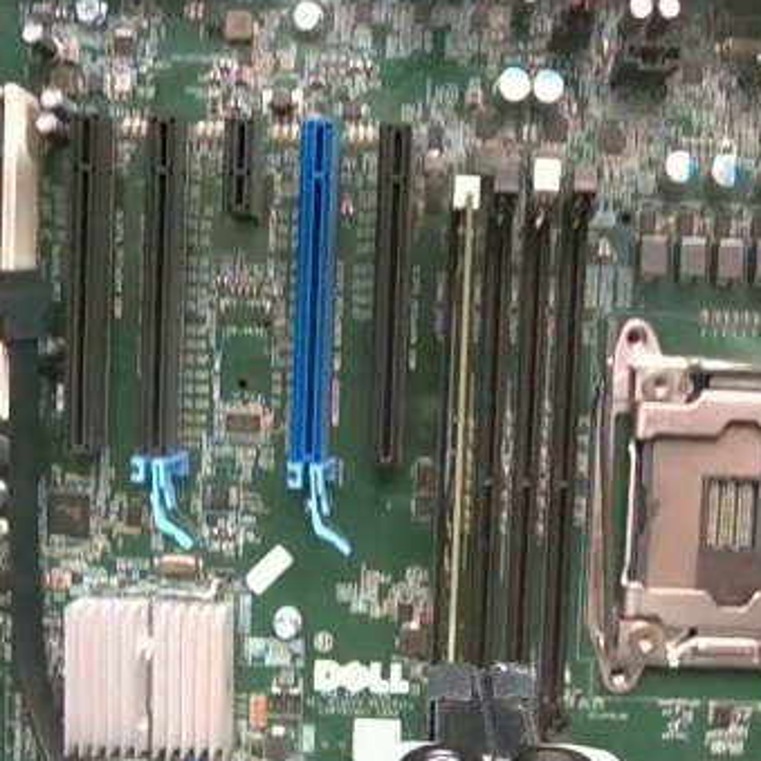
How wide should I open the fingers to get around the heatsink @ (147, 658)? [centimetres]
approx. 4.5 cm

